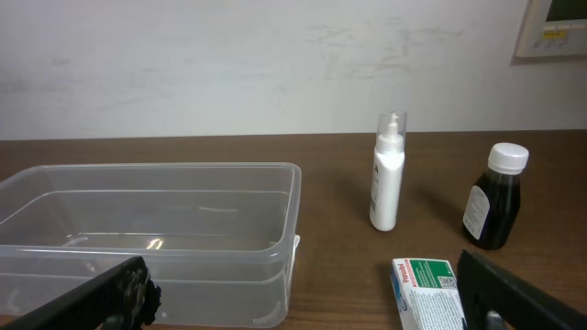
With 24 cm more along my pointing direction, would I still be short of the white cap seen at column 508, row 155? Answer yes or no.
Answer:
no
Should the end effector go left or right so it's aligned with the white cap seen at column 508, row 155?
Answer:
right
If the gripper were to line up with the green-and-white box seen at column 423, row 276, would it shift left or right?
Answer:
right
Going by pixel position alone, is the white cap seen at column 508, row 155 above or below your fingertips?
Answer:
above
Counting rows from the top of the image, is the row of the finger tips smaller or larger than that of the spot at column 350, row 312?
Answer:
smaller
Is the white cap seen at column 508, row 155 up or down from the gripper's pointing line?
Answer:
down
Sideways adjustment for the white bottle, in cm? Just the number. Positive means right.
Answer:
10.2
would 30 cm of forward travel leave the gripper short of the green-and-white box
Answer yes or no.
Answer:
no
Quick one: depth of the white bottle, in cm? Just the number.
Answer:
31.0
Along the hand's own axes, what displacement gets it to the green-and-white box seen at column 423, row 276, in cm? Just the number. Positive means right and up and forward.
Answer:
11.4, -12.5, 12.2
